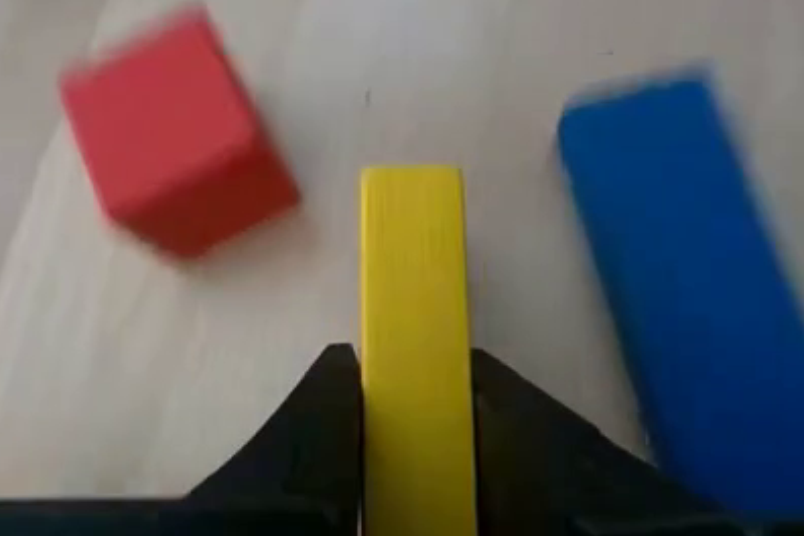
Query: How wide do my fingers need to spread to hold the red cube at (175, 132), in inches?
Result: Approx. 1.2 in.
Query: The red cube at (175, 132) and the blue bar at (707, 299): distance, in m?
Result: Approx. 0.087 m.
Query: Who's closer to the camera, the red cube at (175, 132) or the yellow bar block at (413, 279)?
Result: The yellow bar block.
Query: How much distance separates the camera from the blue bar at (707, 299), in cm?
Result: Approx. 9.9 cm.
